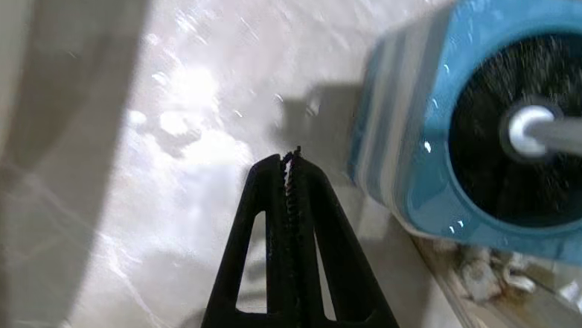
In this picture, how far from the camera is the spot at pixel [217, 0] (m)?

0.343 metres.

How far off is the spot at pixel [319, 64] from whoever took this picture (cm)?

35.7 centimetres.

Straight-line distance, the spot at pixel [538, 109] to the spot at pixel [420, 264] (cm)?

22.2 centimetres.

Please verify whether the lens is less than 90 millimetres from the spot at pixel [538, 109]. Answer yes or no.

No.

